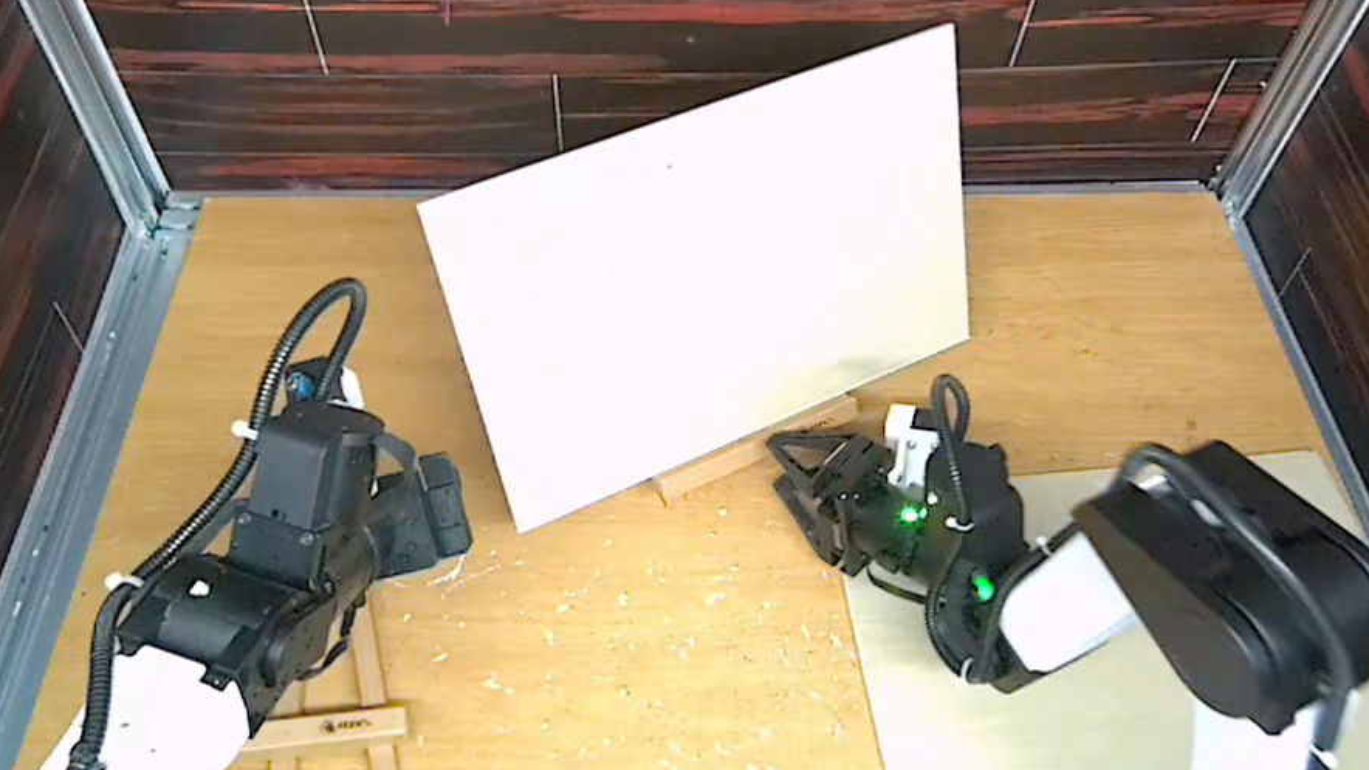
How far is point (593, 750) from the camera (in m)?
0.861
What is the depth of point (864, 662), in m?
0.899
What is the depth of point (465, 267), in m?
0.796
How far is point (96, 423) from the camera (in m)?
1.075
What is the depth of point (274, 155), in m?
1.206
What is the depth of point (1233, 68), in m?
1.132
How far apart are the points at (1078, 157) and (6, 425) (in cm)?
110.0
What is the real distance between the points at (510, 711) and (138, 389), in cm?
48.4
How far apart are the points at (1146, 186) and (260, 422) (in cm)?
102.1
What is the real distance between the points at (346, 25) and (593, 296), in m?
0.429
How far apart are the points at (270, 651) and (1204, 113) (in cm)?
105.7
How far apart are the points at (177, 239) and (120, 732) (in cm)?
80.4
